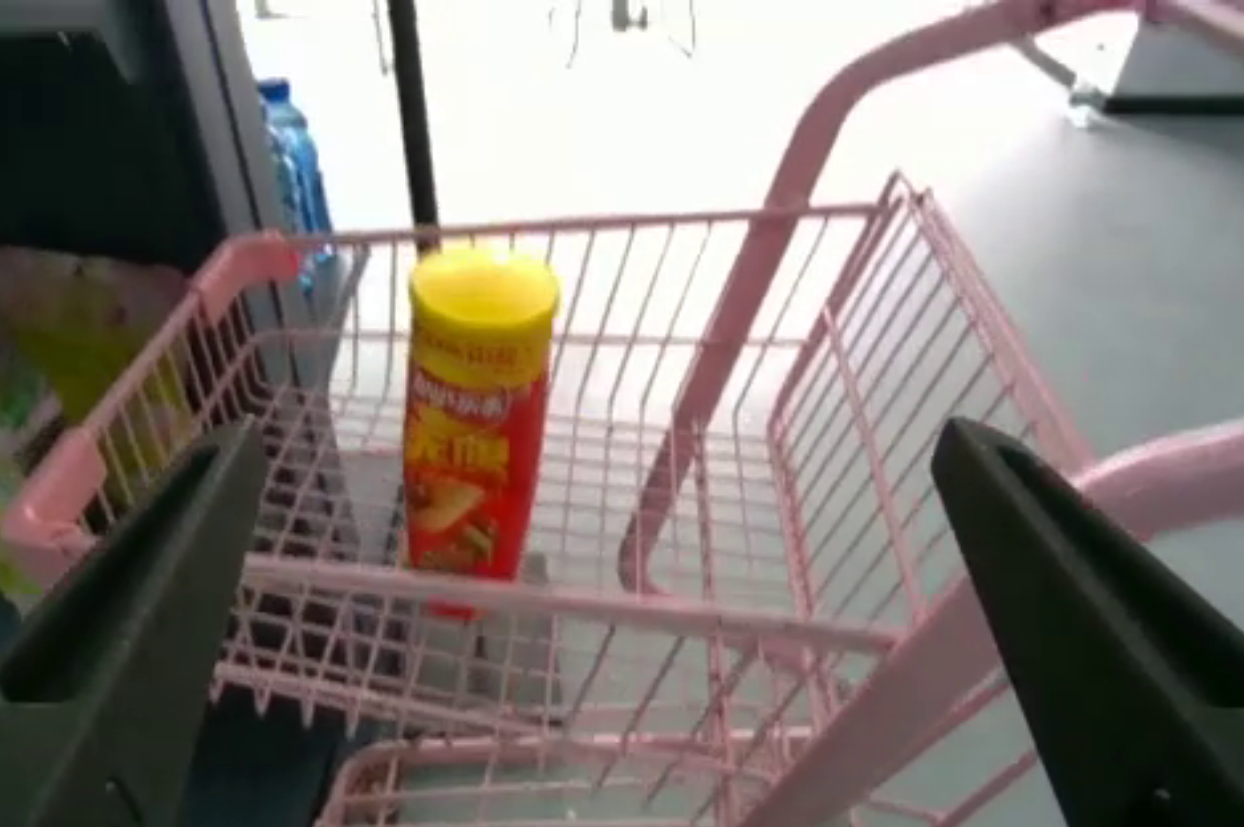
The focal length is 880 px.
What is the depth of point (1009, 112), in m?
2.45
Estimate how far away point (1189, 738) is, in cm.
7.3
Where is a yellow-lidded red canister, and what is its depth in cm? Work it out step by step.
Position in the image: (486, 292)
Opposite edges: (407, 411), (545, 416)
Size in pixels = √((545 − 407)² + (416 − 411)²) = 138 px
Actual size ≈ 6.3 cm
Depth = focal length × actual size ÷ size in pixels = 880 × 6.3 ÷ 138 = 40.2 cm
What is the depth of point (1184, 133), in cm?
231.9
